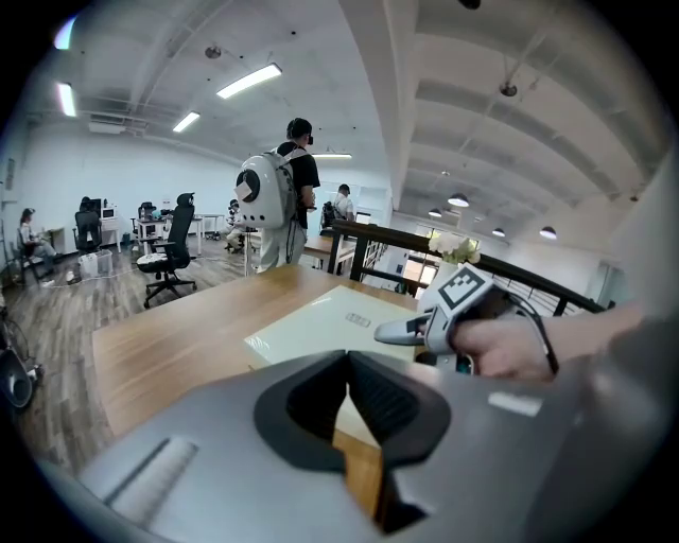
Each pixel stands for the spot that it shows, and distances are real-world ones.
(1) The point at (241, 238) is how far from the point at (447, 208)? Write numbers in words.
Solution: Twenty-one feet
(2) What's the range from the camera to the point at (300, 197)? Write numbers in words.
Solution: Three feet
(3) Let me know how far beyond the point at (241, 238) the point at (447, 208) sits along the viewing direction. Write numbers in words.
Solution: Six feet
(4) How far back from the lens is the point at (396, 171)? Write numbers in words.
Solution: Eight feet
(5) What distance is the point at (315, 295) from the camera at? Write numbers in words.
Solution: Two feet
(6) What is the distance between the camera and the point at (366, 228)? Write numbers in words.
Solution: Three feet
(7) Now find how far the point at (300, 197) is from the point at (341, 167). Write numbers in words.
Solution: Sixteen feet
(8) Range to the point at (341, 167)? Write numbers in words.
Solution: Fifteen feet
